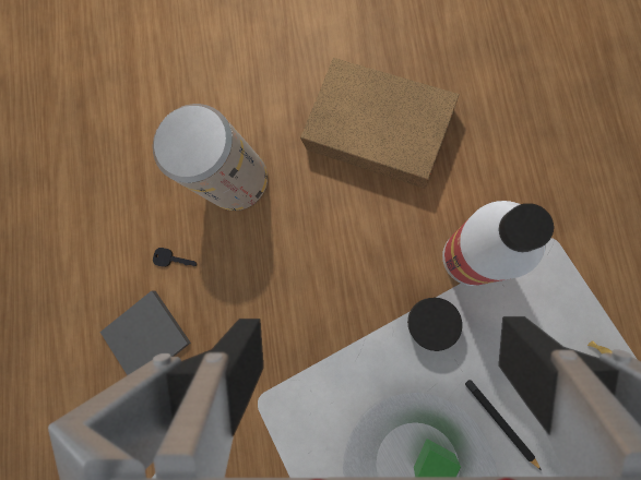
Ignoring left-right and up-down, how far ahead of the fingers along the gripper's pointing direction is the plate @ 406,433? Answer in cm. ~19.4 cm
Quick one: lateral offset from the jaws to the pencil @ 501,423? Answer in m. right by 0.135 m
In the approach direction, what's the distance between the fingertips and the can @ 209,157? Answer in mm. ~204 mm
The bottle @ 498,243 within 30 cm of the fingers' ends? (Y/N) Y
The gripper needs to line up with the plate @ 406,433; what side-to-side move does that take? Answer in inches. right by 1.7 in
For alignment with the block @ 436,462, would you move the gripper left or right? right
